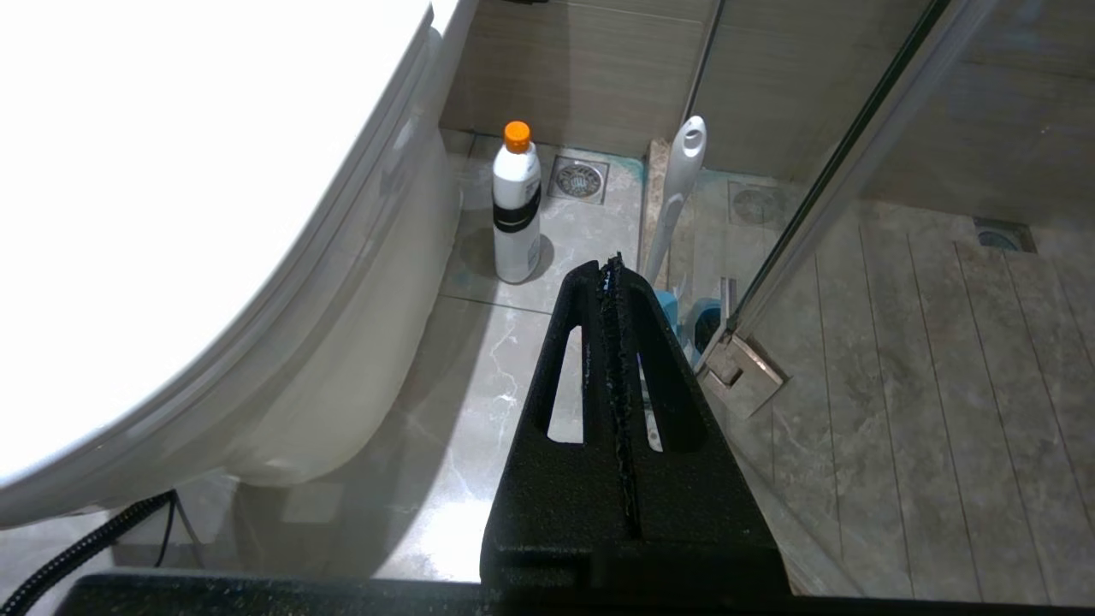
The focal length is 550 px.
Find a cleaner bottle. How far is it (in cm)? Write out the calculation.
Pixel: (516, 205)
Endpoints: (492, 201), (540, 201)
Size in pixels = 540 - 492 = 48 px
Physical size: about 6.4 cm
Depth = focal length * physical size / size in pixels = 550 * 6.4 / 48 = 73.3 cm
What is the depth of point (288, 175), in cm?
37.8
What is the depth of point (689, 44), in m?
0.796
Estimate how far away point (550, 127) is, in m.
0.964
